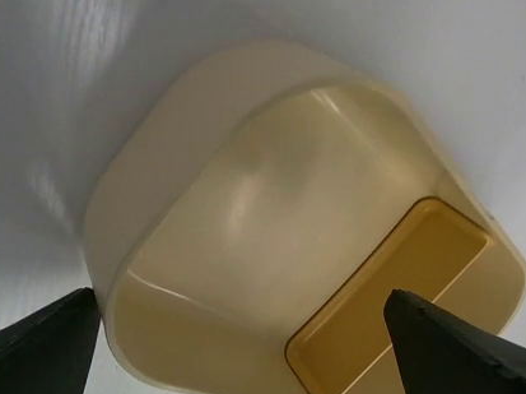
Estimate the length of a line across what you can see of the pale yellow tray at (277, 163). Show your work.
Real span ≈ 12.4 cm
Edge pixels: (146, 379), (424, 128)
Span in the image = √((424 - 146)² + (379 - 128)²) = 375 px
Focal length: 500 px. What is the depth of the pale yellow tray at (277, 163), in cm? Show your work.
Distance = focal length · real span / span in the image = 500 · 12.4 / 375 = 16.5 cm
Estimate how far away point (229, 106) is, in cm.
11.6
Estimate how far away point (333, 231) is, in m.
0.199
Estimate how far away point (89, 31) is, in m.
0.121
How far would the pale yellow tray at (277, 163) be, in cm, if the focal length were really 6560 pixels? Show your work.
Distance = focal length · real span / span in the image = 6560 · 12.4 / 375 = 216.9 cm
